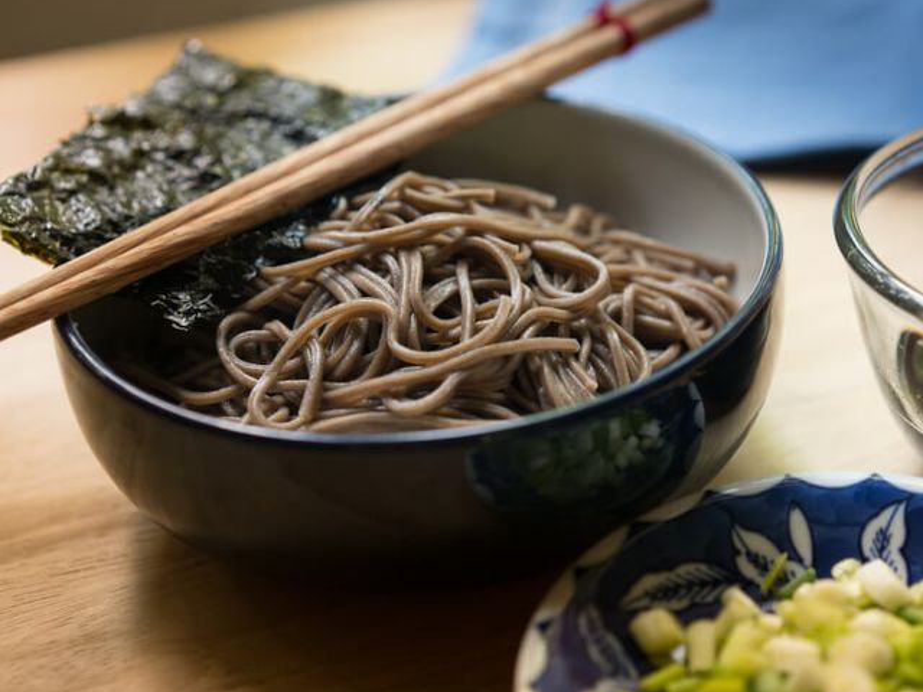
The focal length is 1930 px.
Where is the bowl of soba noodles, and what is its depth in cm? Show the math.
Position in the image: (459, 353)
Opposite edges: (101, 457), (776, 255)
Size in the image = sqrt((776 - 101)^2 + (457 - 255)^2) = 705 px
Real size: about 16.1 cm
Distance from the camera = focal length * real size / size in the image = 1930 * 16.1 / 705 = 44.1 cm
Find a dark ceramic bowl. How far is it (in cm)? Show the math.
Position in the image: (465, 464)
Opposite edges: (142, 505), (776, 274)
Size in the image = sqrt((776 - 142)^2 + (505 - 274)^2) = 675 px
Real size: about 14.2 cm
Distance from the camera = focal length * real size / size in the image = 1930 * 14.2 / 675 = 40.6 cm
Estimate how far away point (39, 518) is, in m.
0.469
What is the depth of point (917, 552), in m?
0.415
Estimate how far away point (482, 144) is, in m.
0.546
